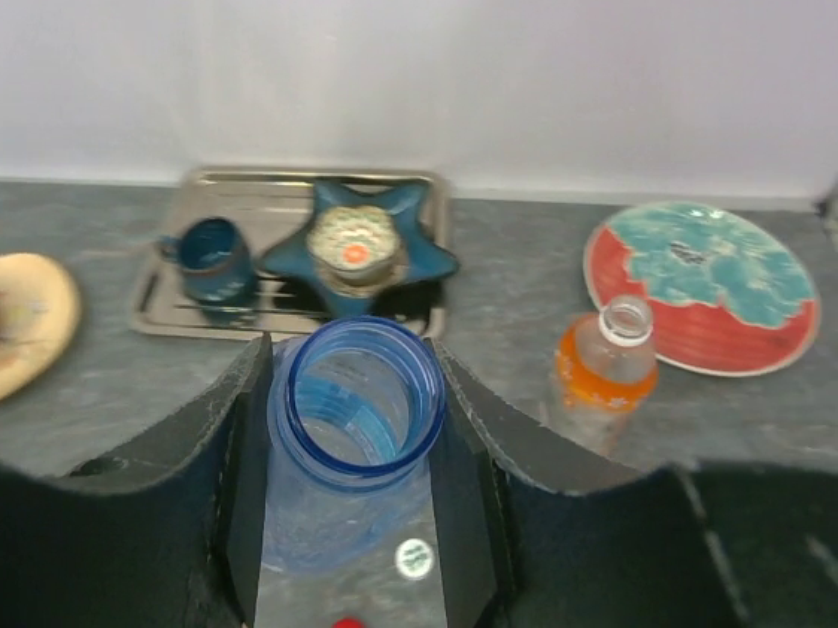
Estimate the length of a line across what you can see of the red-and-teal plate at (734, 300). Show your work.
Real size ≈ 22.0 cm
Edge pixels: (617, 213), (793, 361)
Apparent size = √((793 - 617)² + (361 - 213)²) = 230 px
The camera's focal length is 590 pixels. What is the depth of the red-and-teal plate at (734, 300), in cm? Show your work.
Distance from the camera = focal length × real size / apparent size = 590 × 22.0 / 230 = 56.4 cm
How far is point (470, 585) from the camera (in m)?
0.081
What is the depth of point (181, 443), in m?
0.084
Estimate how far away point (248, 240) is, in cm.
70.2
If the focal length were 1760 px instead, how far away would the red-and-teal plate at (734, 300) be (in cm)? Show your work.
Distance from the camera = focal length × real size / apparent size = 1760 × 22.0 / 230 = 168.3 cm
